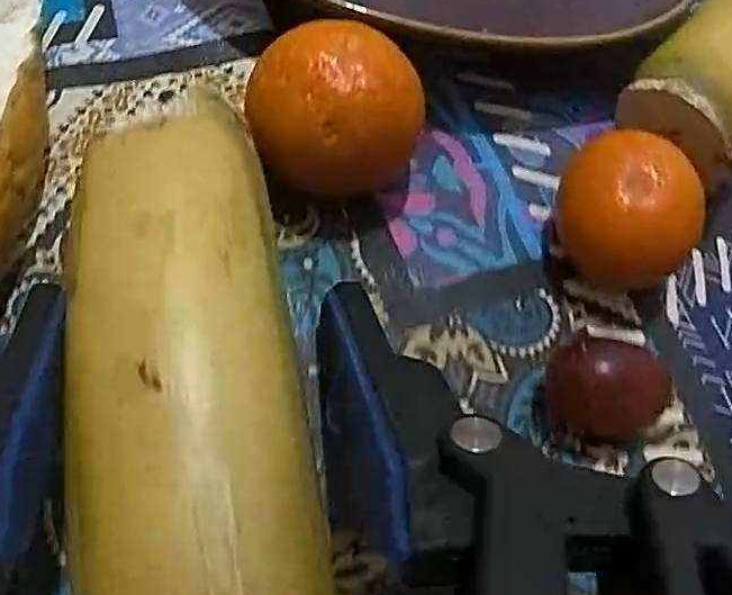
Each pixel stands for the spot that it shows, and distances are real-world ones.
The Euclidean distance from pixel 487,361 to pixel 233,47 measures 9.5 centimetres.
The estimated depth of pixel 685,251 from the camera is 13.6 centimetres.
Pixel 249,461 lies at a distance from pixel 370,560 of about 4.0 centimetres.
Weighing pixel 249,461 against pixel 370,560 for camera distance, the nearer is pixel 249,461.
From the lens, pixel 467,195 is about 15.3 centimetres away.
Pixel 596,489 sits 8.0 centimetres from the camera.
